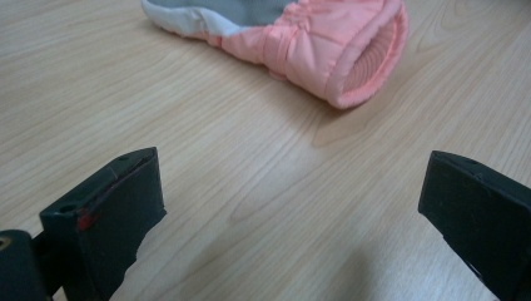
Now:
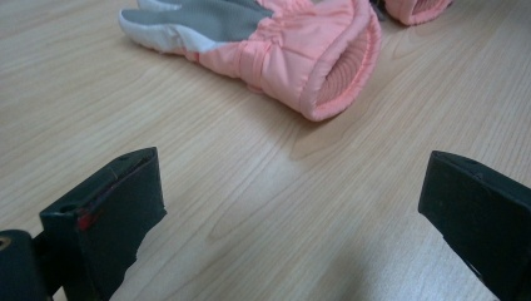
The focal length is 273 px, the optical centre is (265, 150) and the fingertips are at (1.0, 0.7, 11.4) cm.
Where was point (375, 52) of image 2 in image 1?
[401, 42]
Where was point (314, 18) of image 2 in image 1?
[343, 4]
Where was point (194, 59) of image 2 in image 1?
[216, 44]
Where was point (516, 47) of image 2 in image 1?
out of view
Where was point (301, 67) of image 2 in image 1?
[329, 52]
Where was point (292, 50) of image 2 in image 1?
[320, 35]
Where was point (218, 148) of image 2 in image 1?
[240, 132]
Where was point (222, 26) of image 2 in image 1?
[247, 10]
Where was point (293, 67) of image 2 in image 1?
[321, 52]
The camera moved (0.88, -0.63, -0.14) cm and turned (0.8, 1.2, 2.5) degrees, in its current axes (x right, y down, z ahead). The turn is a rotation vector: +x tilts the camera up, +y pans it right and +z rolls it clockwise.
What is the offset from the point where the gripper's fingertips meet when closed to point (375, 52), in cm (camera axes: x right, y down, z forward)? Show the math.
Same point in image 1: (401, 42)
Lens distortion: small
With the camera's turn undone = (401, 42) rotated by (-0.8, -1.2, -2.5) degrees = (389, 42)
Disparity in x = 389 - 375 = 14 px
Pixels from centre = 389 - 265 = 124 px
Depth = (focal length * move right - pixels from centre * move ahead) / disparity = (273 * 0.88 - 124 * (-0.14)) / 14 = (240.24 - (-17.36)) / 14 = 257.6 / 14 = 18.4 cm
Right of the camera = (x - centre x) * depth / focal length = (375 - 265) * 18.4 / 273 = 7.4 cm
Down from the camera = (y - centre y) * depth / focal length = (52 - 150) * 18.4 / 273 = -6.6 cm
Offset = (right, down, depth) - fingertips = (7.4, -6.6, 18.4) - (1.0, 0.7, 11.4) = (6.4, -7.3, 7.0) cm
Is that point where the fingertips would close? no
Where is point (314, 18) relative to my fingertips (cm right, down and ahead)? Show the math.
Same point in image 1: (343, 4)
Lens distortion: small
With the camera's turn undone = (343, 4) rotated by (-0.8, -1.2, -2.5) degrees = (330, 7)
Disparity in x = 330 - 314 = 16 px
Pixels from centre = 330 - 265 = 65 px
Depth = (focal length * move right - pixels from centre * move ahead) / disparity = (273 * 0.88 - 65 * (-0.14)) / 16 = (240.24 - (-9.1)) / 16 = 249.34 / 16 = 15.6 cm
Right of the camera = (x - centre x) * depth / focal length = (314 - 265) * 15.6 / 273 = 2.8 cm
Down from the camera = (y - centre y) * depth / focal length = (18 - 150) * 15.6 / 273 = -7.5 cm
Offset = (right, down, depth) - fingertips = (2.8, -7.5, 15.6) - (1.0, 0.7, 11.4) = (1.8, -8.2, 4.2) cm
Is that point where the fingertips would close? no
